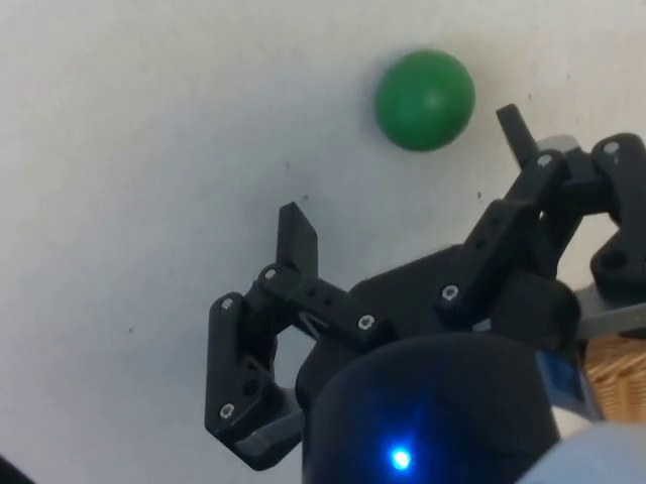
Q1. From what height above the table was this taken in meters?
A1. 0.274 meters

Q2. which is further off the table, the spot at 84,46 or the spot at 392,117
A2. the spot at 392,117

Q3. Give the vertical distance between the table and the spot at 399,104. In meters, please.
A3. 0.038 meters

